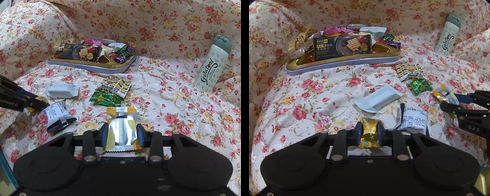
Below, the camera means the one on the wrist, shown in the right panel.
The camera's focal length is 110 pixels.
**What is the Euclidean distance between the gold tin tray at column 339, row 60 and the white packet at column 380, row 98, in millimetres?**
~128 millimetres.

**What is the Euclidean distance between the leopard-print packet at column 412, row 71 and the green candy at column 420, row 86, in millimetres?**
~43 millimetres.

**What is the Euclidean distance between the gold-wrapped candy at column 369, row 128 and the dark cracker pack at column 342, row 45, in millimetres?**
~191 millimetres.

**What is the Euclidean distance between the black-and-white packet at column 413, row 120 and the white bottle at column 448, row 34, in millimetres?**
~395 millimetres.

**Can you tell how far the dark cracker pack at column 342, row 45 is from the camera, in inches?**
~9.0 inches.

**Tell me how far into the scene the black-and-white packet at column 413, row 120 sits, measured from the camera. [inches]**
~6.1 inches.

